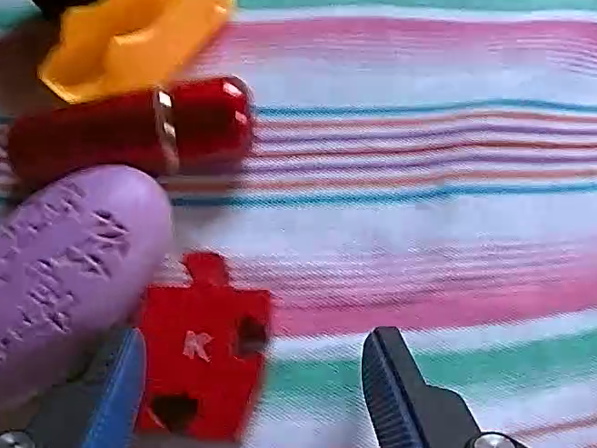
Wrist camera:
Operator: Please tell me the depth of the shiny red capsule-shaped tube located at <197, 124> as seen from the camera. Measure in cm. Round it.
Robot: The depth is 15cm.
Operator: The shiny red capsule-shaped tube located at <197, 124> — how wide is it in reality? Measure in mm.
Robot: About 21mm, judging by the image.
